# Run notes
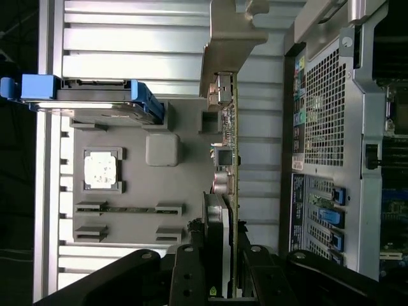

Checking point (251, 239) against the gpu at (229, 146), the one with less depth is the gpu at (229, 146).
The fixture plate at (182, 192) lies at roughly 362 mm from the camera.
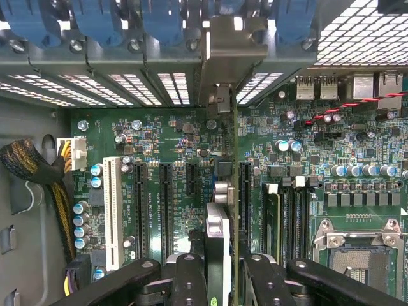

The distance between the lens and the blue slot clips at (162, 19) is 76 mm.
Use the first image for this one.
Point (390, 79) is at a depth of 341 mm.
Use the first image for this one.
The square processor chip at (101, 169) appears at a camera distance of 344 mm.
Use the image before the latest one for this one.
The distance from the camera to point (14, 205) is 1224 mm.
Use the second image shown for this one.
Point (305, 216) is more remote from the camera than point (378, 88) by 30 mm.
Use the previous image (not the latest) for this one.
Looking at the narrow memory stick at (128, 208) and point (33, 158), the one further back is point (33, 158).
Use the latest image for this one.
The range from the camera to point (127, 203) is 199 mm.
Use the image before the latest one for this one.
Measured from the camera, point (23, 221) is 1226 mm away.
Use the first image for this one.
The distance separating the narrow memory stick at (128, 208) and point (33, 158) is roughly 1117 mm.
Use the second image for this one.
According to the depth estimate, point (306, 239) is 202 mm from the camera.
